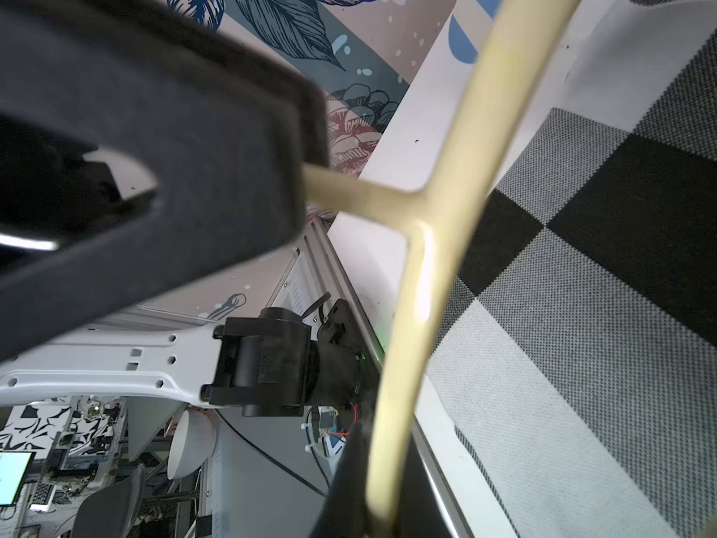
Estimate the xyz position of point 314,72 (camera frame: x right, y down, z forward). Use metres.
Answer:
(-0.064, -0.276, 0.458)

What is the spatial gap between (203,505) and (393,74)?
838mm

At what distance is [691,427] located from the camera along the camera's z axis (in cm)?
13.7

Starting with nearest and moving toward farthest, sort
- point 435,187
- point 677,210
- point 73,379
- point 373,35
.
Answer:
point 435,187 → point 677,210 → point 73,379 → point 373,35

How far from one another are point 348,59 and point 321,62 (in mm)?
43

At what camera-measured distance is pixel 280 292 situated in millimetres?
615

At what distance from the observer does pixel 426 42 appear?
480mm

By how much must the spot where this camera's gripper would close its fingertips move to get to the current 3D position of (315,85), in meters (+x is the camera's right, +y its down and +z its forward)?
(-0.013, -0.073, -0.054)

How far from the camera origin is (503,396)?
0.699 feet

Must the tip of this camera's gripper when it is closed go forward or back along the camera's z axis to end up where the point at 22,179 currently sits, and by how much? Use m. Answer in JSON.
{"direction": "back", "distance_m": 0.031}

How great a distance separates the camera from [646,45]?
18.7 centimetres

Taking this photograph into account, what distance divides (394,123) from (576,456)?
1.371 ft

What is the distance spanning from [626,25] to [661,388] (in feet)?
0.74

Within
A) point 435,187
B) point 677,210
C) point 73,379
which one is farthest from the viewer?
point 73,379

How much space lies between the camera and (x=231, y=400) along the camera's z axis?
0.26 meters

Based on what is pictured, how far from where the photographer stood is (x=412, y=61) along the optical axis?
1.603ft

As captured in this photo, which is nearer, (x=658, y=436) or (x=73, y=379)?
(x=658, y=436)

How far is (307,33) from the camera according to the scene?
1.411 ft

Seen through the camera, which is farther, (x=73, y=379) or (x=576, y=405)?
(x=73, y=379)

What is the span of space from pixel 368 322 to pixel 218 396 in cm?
17.8

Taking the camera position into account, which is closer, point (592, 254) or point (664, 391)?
point (664, 391)

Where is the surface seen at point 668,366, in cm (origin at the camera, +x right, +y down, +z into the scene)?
(16.4, 4.8, 14.8)

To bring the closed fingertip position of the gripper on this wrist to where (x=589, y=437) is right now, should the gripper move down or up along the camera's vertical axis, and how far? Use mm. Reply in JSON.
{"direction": "down", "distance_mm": 42}

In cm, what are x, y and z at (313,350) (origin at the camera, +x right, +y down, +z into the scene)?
(-4.6, 7.9, 31.9)

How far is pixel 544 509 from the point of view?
6.99 inches

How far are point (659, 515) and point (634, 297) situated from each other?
0.10 m

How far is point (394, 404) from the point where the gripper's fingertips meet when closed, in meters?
0.05
